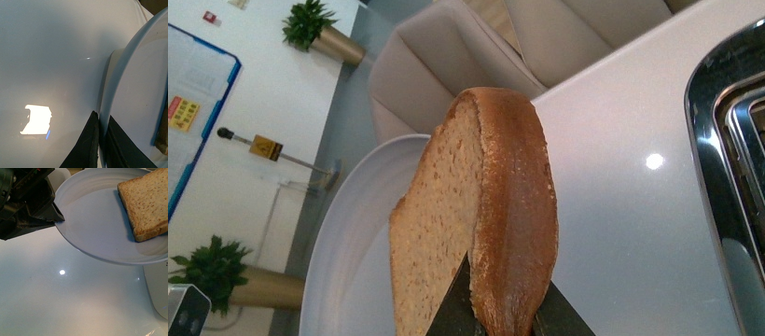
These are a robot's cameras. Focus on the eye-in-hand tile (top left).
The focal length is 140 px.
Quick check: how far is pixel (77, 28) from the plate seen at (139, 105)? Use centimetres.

33cm.

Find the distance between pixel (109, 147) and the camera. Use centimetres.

7cm.

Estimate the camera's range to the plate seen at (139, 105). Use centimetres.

13cm.

